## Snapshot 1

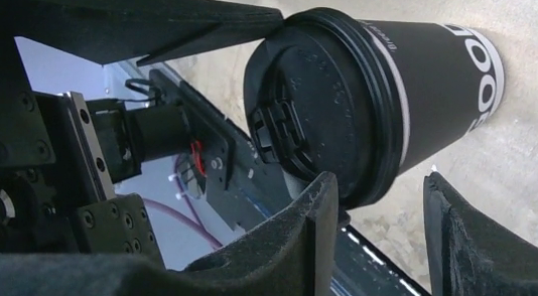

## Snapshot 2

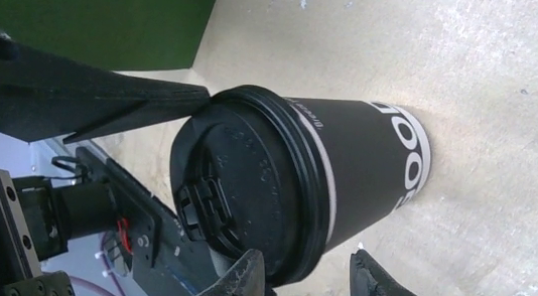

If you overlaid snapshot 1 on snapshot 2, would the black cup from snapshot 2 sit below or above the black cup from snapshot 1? below
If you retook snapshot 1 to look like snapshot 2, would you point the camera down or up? up
